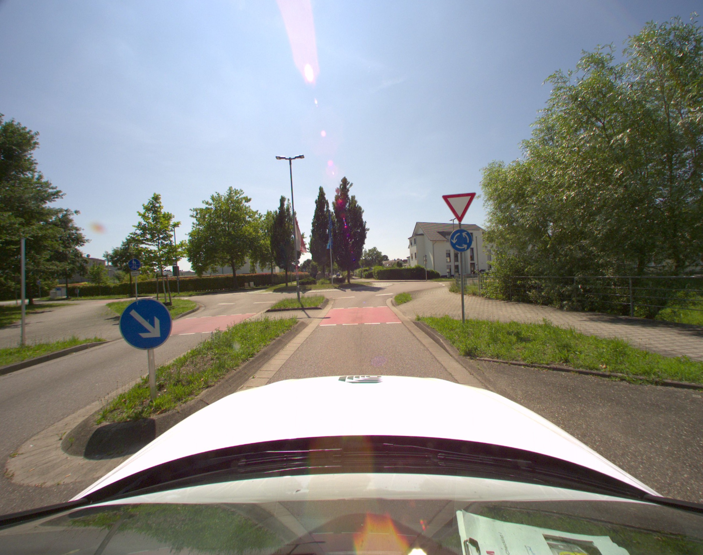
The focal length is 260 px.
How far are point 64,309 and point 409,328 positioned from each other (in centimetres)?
2862

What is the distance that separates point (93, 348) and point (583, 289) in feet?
48.0

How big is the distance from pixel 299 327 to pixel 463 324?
176 inches

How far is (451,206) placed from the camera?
6777 millimetres

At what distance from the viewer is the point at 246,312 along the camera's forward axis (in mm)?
13173

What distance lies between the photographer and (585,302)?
7.97 meters

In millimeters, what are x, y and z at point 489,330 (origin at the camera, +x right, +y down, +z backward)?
(2608, 1055, -5164)

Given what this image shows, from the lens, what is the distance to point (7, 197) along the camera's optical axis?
43.2 ft

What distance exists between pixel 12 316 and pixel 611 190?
3064cm

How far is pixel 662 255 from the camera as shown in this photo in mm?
5965

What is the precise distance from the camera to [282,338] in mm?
6206

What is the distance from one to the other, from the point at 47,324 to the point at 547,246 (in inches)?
917

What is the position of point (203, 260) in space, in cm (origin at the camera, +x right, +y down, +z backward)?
(-2207, -229, -3804)

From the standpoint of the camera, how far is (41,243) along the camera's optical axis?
15.6m

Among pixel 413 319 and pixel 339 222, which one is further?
pixel 339 222

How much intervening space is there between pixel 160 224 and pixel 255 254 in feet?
66.2

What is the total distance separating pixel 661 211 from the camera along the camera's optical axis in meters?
6.23

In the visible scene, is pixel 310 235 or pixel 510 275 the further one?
pixel 310 235

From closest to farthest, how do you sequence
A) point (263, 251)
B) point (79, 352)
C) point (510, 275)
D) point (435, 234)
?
point (79, 352), point (510, 275), point (263, 251), point (435, 234)

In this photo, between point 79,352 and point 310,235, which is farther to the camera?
point 310,235

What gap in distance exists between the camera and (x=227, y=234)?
3612cm

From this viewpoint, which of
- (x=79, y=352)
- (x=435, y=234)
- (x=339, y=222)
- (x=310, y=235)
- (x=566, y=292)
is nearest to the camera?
(x=79, y=352)

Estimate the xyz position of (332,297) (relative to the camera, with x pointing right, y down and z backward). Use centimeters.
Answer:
(-158, 146, -1782)
